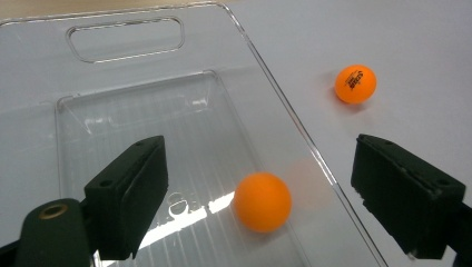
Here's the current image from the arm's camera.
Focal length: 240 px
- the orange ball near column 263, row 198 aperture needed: 1.5 inches.
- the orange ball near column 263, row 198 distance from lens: 6.2 inches.
